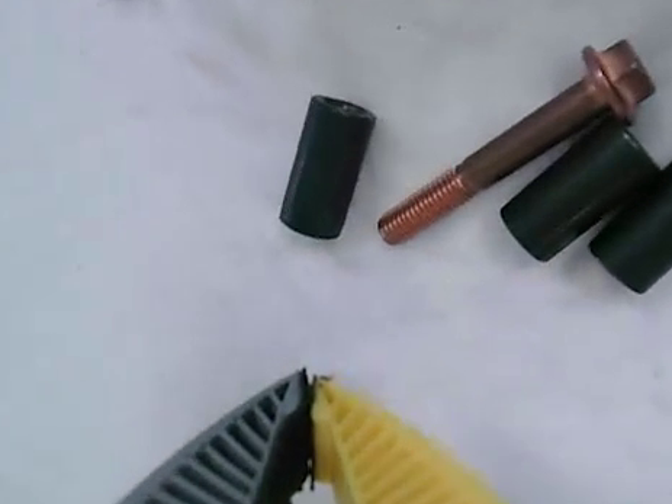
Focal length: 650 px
In this picture, how far from the camera is the lone black sleeve at x=327, y=166? Looks like 17.5 centimeters.
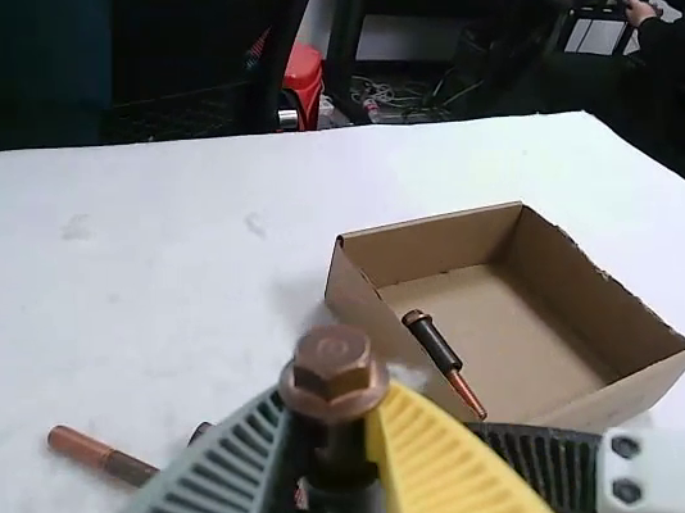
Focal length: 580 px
In this picture, how far from the camera is the rod at x=98, y=453? Looks like 27.7 centimeters.
